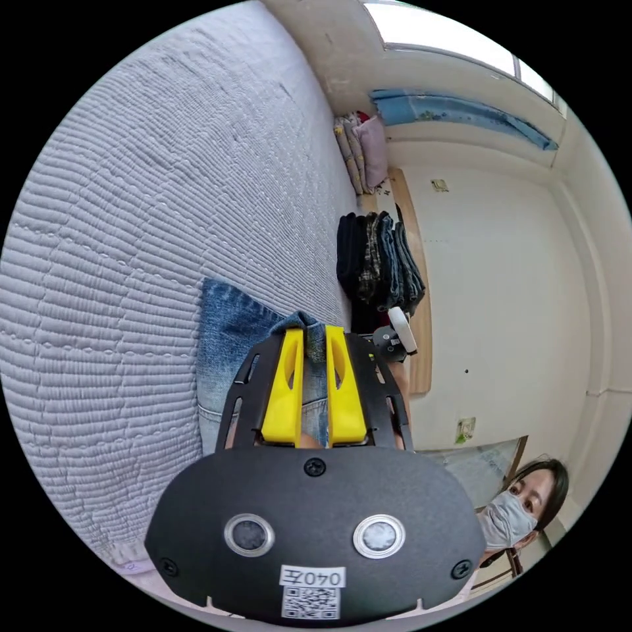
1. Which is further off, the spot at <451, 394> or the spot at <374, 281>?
spot at <451, 394>
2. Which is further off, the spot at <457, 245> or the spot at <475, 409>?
spot at <457, 245>
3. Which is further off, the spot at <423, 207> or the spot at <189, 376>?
spot at <423, 207>
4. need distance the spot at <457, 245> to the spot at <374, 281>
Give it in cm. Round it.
114
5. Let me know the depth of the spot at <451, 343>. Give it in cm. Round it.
120
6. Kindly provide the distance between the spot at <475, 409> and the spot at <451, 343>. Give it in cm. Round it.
59
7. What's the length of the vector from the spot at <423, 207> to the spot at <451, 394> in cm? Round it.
160
